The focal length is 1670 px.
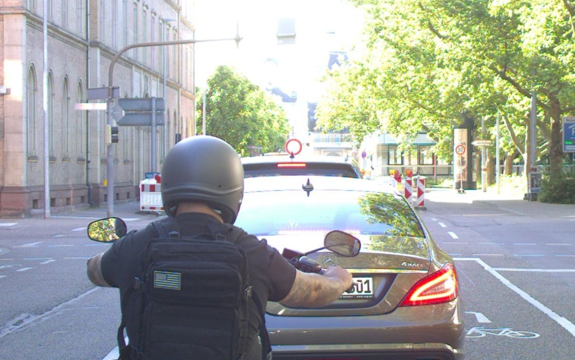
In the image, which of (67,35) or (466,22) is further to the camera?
(466,22)

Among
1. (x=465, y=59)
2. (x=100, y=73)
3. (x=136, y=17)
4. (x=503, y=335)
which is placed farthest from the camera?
(x=465, y=59)

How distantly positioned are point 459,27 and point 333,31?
2112 centimetres

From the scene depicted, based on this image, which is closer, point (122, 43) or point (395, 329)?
point (395, 329)

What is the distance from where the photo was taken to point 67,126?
5420 cm

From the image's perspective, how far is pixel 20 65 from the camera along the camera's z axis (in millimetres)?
48688

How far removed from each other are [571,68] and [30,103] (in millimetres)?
27477

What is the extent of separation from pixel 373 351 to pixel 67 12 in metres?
45.7

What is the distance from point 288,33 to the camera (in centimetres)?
5182

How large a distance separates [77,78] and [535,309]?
39272 millimetres

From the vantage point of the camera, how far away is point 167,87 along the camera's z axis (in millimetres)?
77940

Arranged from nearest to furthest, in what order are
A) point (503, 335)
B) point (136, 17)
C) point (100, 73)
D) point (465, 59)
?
point (503, 335) < point (100, 73) < point (136, 17) < point (465, 59)

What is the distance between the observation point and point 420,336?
378 inches

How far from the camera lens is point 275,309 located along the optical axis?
515 cm

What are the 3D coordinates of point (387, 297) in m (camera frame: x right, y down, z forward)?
(0.57, 0.67, 9.62)

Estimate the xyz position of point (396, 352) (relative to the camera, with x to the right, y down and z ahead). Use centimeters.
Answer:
(63, 98, 958)

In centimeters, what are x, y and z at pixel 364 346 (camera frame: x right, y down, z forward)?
(44, 95, 956)

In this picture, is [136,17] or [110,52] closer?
[110,52]

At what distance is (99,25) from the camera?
60.3 metres

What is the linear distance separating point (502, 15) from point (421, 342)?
6060cm

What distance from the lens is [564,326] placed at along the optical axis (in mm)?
15845

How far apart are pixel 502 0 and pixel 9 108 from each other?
27025 millimetres

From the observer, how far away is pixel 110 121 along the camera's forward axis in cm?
6102
